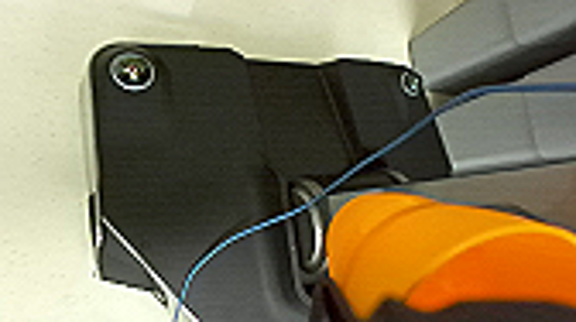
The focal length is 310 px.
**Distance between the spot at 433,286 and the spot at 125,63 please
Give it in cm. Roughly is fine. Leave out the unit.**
43

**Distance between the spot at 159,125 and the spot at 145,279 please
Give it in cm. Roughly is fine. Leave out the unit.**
20

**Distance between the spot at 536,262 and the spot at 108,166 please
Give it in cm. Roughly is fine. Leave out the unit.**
43

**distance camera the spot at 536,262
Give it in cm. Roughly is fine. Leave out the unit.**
19

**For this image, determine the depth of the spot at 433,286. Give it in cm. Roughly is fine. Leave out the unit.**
19

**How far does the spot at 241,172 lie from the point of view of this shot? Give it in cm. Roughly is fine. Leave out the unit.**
44

